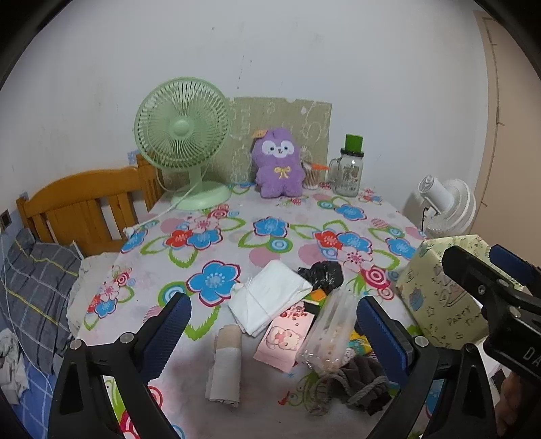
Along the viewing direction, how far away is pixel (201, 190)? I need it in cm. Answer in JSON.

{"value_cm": 54.0}

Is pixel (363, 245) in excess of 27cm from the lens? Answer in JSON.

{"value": true}

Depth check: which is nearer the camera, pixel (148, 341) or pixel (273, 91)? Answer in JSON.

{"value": "pixel (148, 341)"}

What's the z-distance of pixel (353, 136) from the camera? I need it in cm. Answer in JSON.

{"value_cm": 50.9}

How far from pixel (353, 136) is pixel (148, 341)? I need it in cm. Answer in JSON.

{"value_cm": 61.5}

